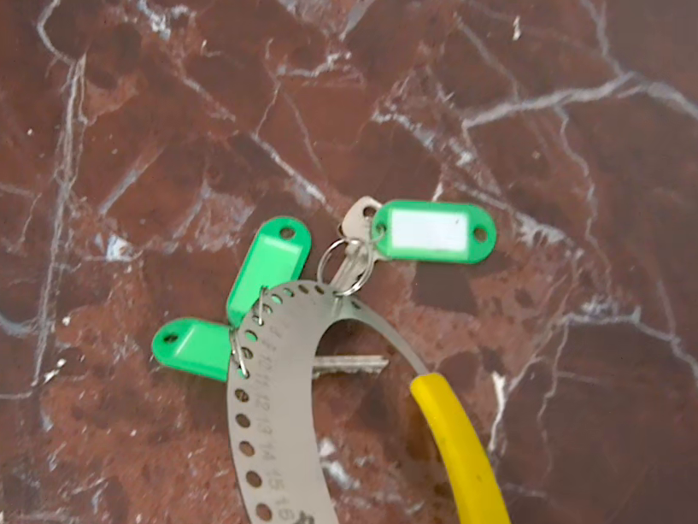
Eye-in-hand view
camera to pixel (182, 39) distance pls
26.7 cm
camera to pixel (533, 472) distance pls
20.6 cm
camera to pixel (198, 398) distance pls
19.9 cm
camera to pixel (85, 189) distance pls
22.9 cm
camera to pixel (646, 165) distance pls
26.9 cm
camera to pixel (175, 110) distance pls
25.0 cm
